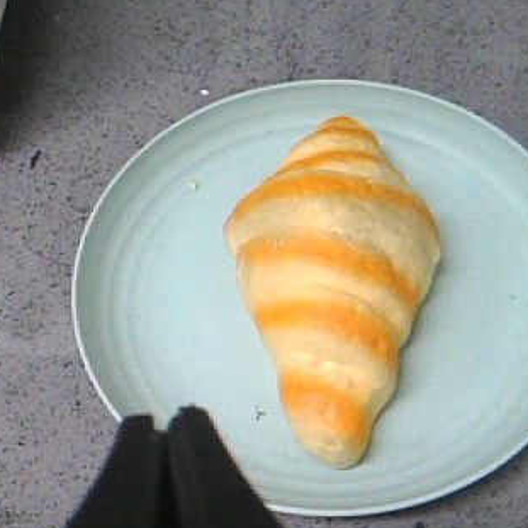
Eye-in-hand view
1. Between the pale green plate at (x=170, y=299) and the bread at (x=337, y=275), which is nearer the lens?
The bread is nearer.
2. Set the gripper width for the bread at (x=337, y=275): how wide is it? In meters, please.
Roughly 0.076 m.
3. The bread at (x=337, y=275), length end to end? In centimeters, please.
11.3 cm end to end.
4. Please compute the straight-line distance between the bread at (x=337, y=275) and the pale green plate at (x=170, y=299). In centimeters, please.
Estimated: 8.2 cm.
